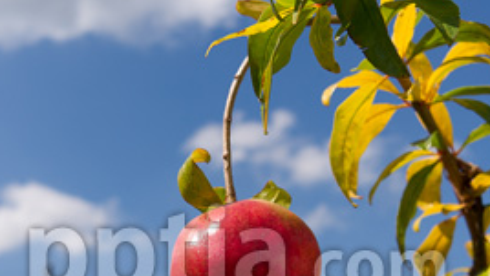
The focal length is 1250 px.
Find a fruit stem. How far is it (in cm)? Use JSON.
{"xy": [227, 130], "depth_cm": 63.1}
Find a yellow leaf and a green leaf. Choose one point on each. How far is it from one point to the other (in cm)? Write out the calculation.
Yellow leaf: at (355, 134), depth: about 77.1 cm
Green leaf: at (362, 6), depth: about 56.2 cm
Gap in the image plane: about 4.0 cm
Depth gap = 77.1 - 56.2 = 20.9 cm
Total distance = sqrt(gap in the image plane^2 + depth gap^2) = sqrt(4.0^2 + 20.9^2) = 21.3 cm
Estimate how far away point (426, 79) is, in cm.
81.0
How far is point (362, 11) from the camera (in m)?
0.563
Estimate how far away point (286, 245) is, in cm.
57.2
